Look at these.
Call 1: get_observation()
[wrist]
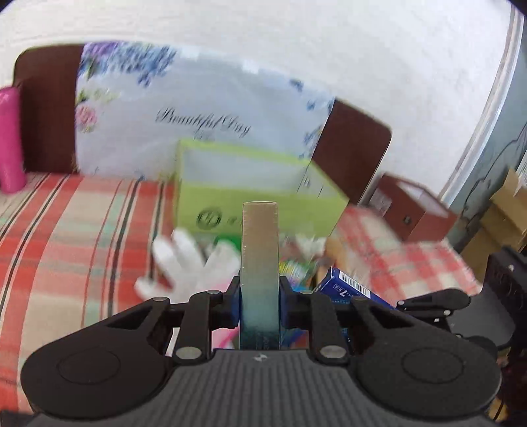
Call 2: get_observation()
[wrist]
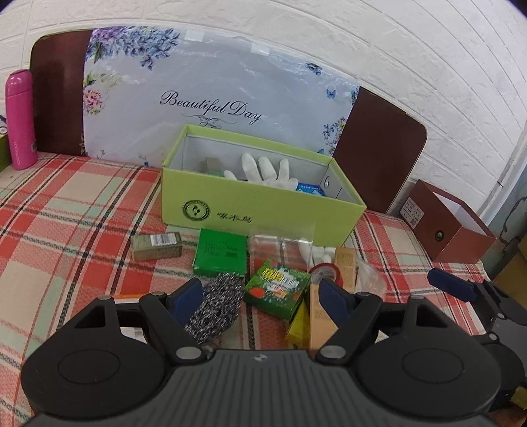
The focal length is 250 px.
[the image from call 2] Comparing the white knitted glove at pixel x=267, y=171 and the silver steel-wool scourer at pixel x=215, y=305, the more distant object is the white knitted glove.
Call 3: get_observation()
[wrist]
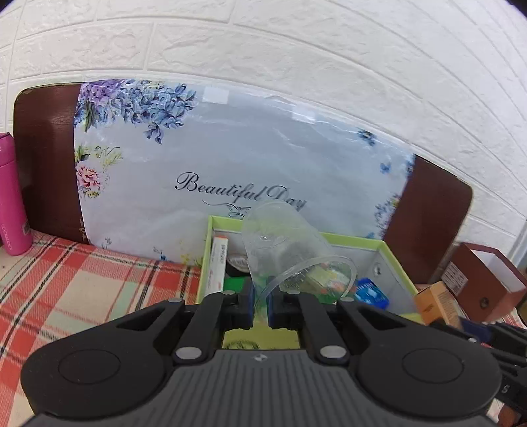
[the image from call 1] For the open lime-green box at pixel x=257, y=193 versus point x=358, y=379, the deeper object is the open lime-green box at pixel x=257, y=193.
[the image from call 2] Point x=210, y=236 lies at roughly 30 centimeters from the camera.
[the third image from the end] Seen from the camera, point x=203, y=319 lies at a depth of 8 centimeters.
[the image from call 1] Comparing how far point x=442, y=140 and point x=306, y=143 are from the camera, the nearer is point x=306, y=143.
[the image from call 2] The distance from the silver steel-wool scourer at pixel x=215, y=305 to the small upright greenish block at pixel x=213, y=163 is 26 centimeters.
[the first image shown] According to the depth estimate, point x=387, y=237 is 55 centimeters from the camera.
